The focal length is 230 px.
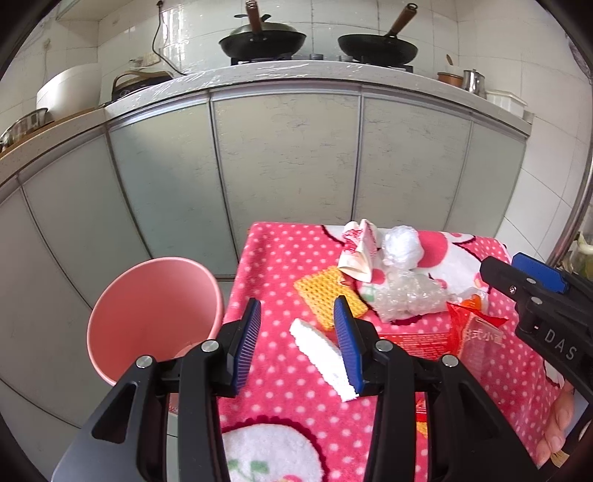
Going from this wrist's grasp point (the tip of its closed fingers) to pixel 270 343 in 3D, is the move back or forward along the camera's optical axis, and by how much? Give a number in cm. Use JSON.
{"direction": "forward", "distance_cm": 9.2}

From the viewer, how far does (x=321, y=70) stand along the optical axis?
42.6cm

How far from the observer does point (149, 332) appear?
0.338 m

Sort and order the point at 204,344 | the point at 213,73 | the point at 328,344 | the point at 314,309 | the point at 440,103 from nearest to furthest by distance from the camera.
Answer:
1. the point at 204,344
2. the point at 328,344
3. the point at 314,309
4. the point at 213,73
5. the point at 440,103

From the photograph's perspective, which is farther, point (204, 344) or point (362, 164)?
point (362, 164)

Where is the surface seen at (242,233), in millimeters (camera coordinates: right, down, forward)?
(-177, -37, 732)

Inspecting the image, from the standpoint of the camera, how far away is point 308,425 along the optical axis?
0.154 m

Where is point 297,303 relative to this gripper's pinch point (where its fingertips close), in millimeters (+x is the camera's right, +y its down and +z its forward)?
(1, 34, 133)

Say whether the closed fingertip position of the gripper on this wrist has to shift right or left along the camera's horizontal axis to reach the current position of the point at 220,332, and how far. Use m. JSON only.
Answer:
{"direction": "left", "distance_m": 0.032}

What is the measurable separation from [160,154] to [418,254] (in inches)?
26.63

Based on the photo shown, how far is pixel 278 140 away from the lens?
1.811 ft

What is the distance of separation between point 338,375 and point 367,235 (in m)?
0.183

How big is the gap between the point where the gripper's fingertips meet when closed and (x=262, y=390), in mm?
118

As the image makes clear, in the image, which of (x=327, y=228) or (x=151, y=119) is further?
(x=151, y=119)

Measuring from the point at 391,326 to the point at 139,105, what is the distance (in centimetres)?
74.7

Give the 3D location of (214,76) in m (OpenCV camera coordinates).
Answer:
(-0.201, -0.408, 0.419)

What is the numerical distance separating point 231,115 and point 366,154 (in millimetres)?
377

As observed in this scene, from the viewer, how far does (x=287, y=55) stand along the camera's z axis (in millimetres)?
572

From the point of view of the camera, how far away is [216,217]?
0.691 metres

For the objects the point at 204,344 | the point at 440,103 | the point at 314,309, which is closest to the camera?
the point at 204,344

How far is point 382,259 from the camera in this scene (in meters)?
0.315

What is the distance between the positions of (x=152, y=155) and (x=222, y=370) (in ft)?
2.267

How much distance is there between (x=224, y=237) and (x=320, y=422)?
0.667 metres

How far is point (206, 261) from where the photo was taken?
2.640 feet

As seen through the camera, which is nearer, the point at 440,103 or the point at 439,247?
the point at 439,247

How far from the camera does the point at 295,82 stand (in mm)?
455

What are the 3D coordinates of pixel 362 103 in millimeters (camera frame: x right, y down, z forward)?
(169, -361, 489)
